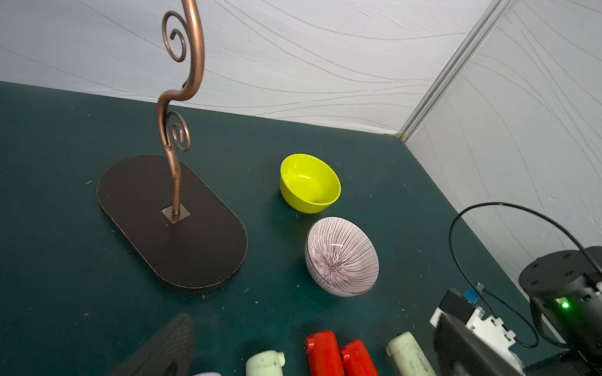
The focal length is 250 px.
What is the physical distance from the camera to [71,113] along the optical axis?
0.401m

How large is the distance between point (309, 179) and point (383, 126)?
42.8cm

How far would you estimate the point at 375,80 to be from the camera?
2.125 ft

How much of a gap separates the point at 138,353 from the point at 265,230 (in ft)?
1.032

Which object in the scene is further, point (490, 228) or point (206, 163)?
point (490, 228)

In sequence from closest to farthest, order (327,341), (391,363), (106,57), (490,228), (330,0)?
1. (327,341)
2. (391,363)
3. (106,57)
4. (330,0)
5. (490,228)

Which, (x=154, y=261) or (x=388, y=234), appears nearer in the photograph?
(x=154, y=261)

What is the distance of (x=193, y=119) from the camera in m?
0.492

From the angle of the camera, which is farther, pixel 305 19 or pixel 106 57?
pixel 305 19

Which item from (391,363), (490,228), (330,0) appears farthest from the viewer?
(490,228)

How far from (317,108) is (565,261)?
1.744 feet

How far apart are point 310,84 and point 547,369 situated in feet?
1.871

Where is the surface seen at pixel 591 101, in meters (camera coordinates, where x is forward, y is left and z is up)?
(0.466, -0.578, 0.160)

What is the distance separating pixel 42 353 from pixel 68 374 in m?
0.028

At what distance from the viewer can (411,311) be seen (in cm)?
39.2

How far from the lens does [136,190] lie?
340 millimetres

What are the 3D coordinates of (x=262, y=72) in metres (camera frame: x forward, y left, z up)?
(0.529, 0.078, 0.226)

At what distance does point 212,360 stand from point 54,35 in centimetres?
45.5

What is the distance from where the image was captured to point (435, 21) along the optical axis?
58.6 cm

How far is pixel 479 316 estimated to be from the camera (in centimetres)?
25.6

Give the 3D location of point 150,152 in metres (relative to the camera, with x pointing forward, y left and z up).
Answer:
(0.406, 0.235, 0.051)

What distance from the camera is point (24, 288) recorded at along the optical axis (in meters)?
0.254

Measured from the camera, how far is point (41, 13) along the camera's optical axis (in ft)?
1.144
